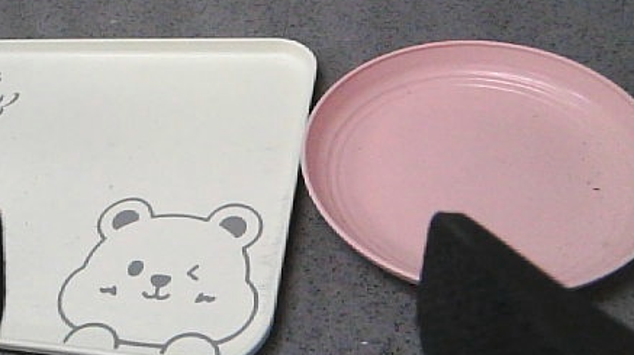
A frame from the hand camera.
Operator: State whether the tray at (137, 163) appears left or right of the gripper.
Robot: left
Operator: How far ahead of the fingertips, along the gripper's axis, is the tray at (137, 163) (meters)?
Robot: 0.334m
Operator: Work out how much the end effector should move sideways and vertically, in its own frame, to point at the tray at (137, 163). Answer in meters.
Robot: 0.051m to the left; 0.154m down
